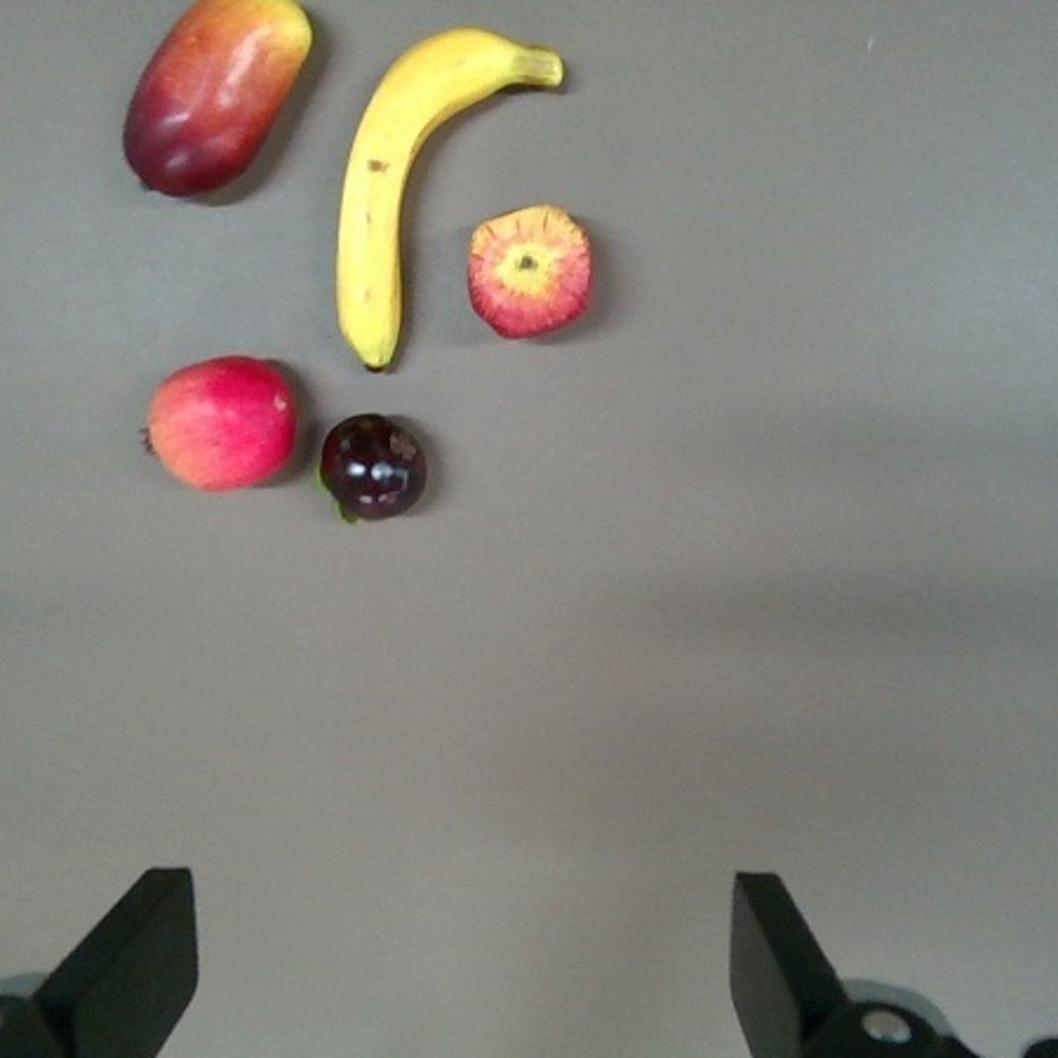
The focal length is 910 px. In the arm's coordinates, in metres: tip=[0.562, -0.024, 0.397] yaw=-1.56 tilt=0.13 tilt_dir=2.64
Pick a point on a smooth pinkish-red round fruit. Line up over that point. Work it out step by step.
Smooth pinkish-red round fruit: at (222, 417)
Going straight down, the gripper lands at: (545, 543)
Gap right in the picture ≈ -0.169 m
Gap up in the picture ≈ 0.081 m
Picture right, in the arm's axes = (cos(yaw), sin(yaw)) = (cos(-1.56), sin(-1.56)) = (0.011, -1.000)
Picture up, in the arm's axes = (-sin(yaw), cos(yaw)) = (1.000, 0.011)
Move = gap right × picture right + gap up × picture up = -0.169 × (0.011, -1.000) + 0.081 × (1.000, 0.011) = (0.079, 0.170) m
New position = tip + move = (0.562, -0.024) + (0.079, 0.170) = (0.641, 0.146) m
Length of the move = √(0.079² + 0.170²) = 0.187 m
Lined up to begin with (within 0.02 m)? 0.187 ≥ 0.02, so no
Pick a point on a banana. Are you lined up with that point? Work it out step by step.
Banana: at (452, 69)
Going straight down, the gripper lands at: (545, 543)
Gap right in the picture ≈ -0.043 m
Gap up in the picture ≈ 0.256 m
Picture right, in the arm's axes = (cos(yaw), sin(yaw)) = (cos(-1.56), sin(-1.56)) = (0.011, -1.000)
Picture up, in the arm's axes = (-sin(yaw), cos(yaw)) = (1.000, 0.011)
Move = gap right × picture right + gap up × picture up = -0.043 × (0.011, -1.000) + 0.256 × (1.000, 0.011) = (0.256, 0.046) m
New position = tip + move = (0.562, -0.024) + (0.256, 0.046) = (0.818, 0.022) m
Length of the move = √(0.256² + 0.046²) = 0.260 m
Lined up (within 0.02 m)? 0.260 ≥ 0.02, so no
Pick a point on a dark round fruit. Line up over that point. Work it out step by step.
Dark round fruit: at (375, 469)
Going straight down, the gripper lands at: (545, 543)
Gap right in the picture ≈ -0.091 m
Gap up in the picture ≈ 0.051 m
Picture right, in the arm's axes = (cos(yaw), sin(yaw)) = (cos(-1.56), sin(-1.56)) = (0.011, -1.000)
Picture up, in the arm's axes = (-sin(yaw), cos(yaw)) = (1.000, 0.011)
Move = gap right × picture right + gap up × picture up = -0.091 × (0.011, -1.000) + 0.051 × (1.000, 0.011) = (0.050, 0.092) m
New position = tip + move = (0.562, -0.024) + (0.050, 0.092) = (0.612, 0.068) m
Length of the move = √(0.050² + 0.092²) = 0.105 m
Lined up to begin with (within 0.02 m)? 0.105 ≥ 0.02, so no
